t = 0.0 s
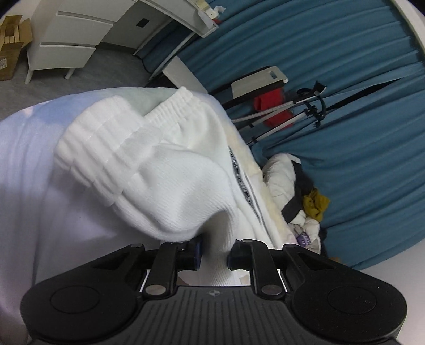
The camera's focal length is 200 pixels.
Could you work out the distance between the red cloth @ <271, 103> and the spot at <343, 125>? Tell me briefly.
The distance is about 2.1ft.
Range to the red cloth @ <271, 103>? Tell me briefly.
It's 4.5ft away.
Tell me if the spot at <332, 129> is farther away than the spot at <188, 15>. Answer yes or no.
Yes
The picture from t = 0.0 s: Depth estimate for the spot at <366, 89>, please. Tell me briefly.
Estimated at 3.8ft.
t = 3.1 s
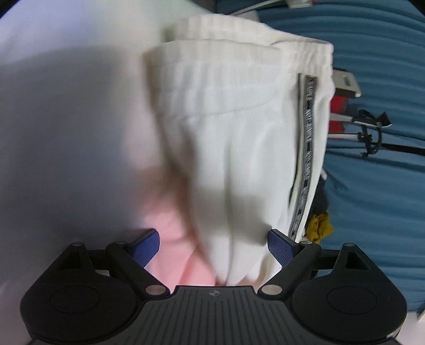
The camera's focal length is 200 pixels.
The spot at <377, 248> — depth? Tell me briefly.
It's roughly 4.0ft from the lens.
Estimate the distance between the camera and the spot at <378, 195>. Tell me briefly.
About 3.7ft.
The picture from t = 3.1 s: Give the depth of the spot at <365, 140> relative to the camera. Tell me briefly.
It's 2.8ft away.
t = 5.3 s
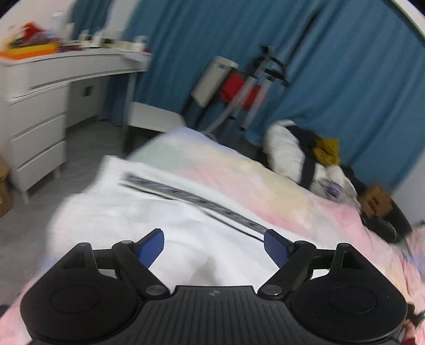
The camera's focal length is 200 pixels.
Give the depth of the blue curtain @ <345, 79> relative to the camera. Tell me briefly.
Estimated at 4.0ft.
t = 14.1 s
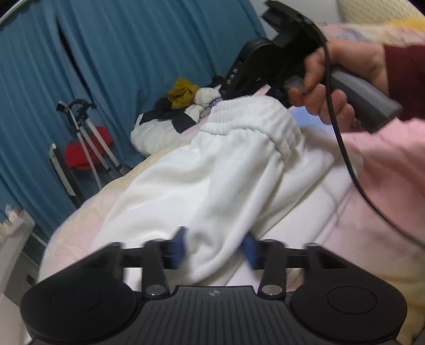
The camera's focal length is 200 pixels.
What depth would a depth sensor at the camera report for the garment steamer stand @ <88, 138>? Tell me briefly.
It's roughly 3.9ft from the lens.
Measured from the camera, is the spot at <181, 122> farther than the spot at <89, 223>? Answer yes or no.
Yes
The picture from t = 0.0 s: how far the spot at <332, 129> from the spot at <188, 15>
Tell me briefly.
Straight line: 4.5ft.
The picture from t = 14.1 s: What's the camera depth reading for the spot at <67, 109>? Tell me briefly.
Depth: 3.2ft.
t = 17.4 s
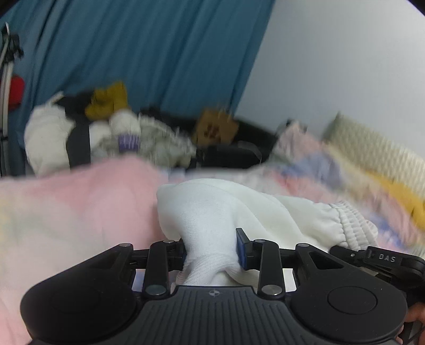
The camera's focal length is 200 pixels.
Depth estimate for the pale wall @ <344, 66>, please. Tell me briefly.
3.5ft from the camera.
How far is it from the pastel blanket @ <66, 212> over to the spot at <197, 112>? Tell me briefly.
The distance is about 5.0ft.
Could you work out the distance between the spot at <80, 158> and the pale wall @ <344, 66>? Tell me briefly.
About 5.9ft, straight-line.
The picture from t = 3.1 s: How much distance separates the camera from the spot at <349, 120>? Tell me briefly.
That's 3.0ft.
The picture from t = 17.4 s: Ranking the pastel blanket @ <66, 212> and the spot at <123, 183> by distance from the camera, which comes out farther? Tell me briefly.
The farther one is the spot at <123, 183>.
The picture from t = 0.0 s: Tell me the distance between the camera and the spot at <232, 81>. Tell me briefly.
It's roughly 4.4ft from the lens.
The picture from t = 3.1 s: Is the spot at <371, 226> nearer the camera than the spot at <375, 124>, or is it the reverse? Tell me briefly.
The spot at <375, 124> is closest.
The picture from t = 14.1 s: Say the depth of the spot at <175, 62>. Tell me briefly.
The spot at <175, 62> sits about 4.7ft away.
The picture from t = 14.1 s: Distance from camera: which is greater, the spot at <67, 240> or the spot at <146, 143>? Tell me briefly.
The spot at <146, 143> is more distant.
